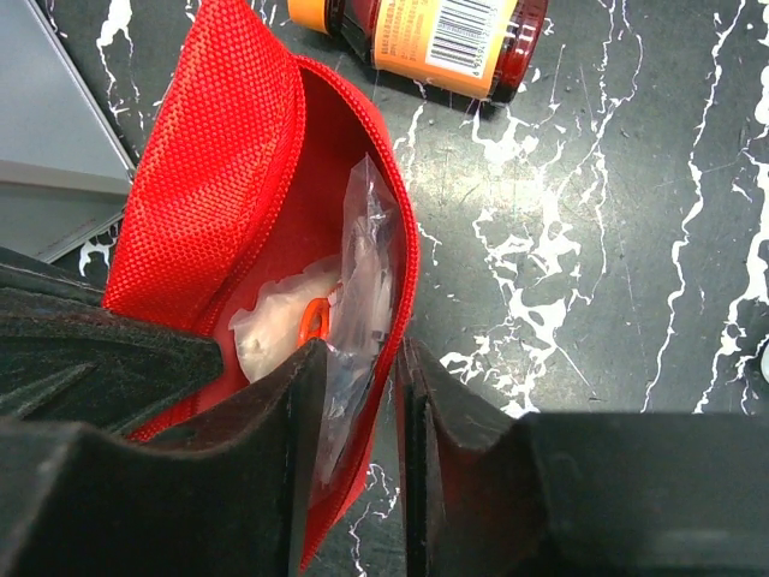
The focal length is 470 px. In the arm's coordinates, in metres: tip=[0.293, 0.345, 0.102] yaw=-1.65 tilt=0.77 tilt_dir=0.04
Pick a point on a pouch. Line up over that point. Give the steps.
Pouch: at (260, 137)
Where the gripper would land: (359, 346)
Error right in the picture ~ -0.016 m
Error up in the picture ~ 0.056 m
Picture right, in the arm's axes = (cos(yaw), sin(yaw)) = (cos(-1.65), sin(-1.65)) = (-0.079, -0.997)
Picture up, in the arm's axes = (-sin(yaw), cos(yaw)) = (0.997, -0.079)
Move = error right * picture right + error up * picture up = -0.016 * (-0.079, -0.997) + 0.056 * (0.997, -0.079) = (0.057, 0.012) m
Goal = tip + move = (0.293, 0.345) + (0.057, 0.012) = (0.350, 0.357) m
Length of the move = sqrt(0.057**2 + 0.012**2) = 0.058 m
Lined up already (within 0.02 m)? 0.058 >= 0.02, so no
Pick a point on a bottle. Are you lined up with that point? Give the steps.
Bottle: at (465, 47)
Where the gripper would land: (359, 346)
Error right in the picture ~ 0.034 m
Error up in the picture ~ 0.105 m
Picture right, in the arm's axes = (cos(yaw), sin(yaw)) = (cos(-1.65), sin(-1.65)) = (-0.079, -0.997)
Picture up, in the arm's axes = (-sin(yaw), cos(yaw)) = (0.997, -0.079)
Move = error right * picture right + error up * picture up = 0.034 * (-0.079, -0.997) + 0.105 * (0.997, -0.079) = (0.102, -0.042) m
Goal = tip + move = (0.293, 0.345) + (0.102, -0.042) = (0.395, 0.303) m
Length of the move = sqrt(0.102**2 + (-0.042)**2) = 0.110 m
Lined up (within 0.02 m)? 0.110 >= 0.02, so no
